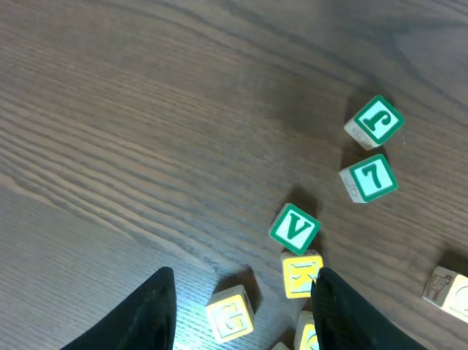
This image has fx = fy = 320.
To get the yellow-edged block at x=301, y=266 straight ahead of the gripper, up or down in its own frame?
down
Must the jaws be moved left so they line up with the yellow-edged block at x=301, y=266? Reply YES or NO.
NO
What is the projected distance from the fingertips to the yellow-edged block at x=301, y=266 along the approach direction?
11.8cm
